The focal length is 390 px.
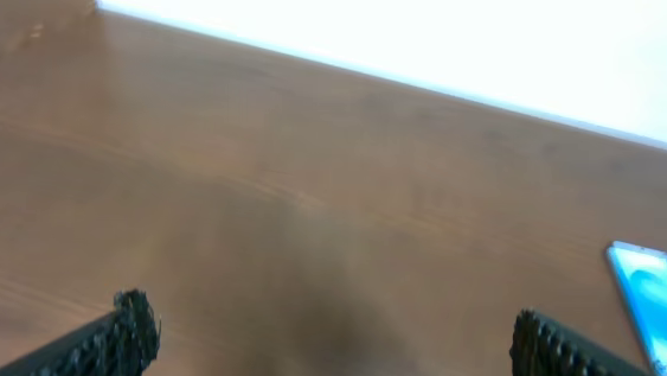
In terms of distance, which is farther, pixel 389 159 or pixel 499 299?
pixel 389 159

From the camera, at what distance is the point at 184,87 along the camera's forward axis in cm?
54.8

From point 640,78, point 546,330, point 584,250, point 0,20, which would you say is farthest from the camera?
point 640,78

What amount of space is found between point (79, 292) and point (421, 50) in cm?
56.1

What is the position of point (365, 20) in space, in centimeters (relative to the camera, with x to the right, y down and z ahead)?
(5.1, -26.5, 61.2)

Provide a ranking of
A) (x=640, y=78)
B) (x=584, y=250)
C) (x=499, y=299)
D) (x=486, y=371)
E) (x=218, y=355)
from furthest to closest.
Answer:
(x=640, y=78) > (x=584, y=250) > (x=499, y=299) > (x=486, y=371) > (x=218, y=355)

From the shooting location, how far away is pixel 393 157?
0.513 meters

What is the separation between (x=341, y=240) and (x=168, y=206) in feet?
0.592

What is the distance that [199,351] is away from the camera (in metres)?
0.297

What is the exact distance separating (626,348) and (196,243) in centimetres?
42.4

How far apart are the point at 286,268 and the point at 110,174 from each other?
0.716 ft

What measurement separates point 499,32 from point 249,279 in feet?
1.690

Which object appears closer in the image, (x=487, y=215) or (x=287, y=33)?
(x=487, y=215)

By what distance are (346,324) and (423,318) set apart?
73mm

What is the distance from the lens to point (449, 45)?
0.611m

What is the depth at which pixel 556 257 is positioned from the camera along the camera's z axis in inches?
16.97

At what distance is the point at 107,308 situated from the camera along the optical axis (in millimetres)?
308

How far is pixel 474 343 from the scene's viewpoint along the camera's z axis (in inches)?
13.40

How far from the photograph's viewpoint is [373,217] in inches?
16.89

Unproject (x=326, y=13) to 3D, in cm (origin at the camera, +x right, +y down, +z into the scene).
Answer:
(-1.1, -27.8, 61.7)

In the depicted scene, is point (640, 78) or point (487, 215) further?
point (640, 78)

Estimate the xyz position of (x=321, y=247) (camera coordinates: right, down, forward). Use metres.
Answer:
(-0.012, 0.060, 0.389)

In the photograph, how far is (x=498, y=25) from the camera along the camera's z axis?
578 mm
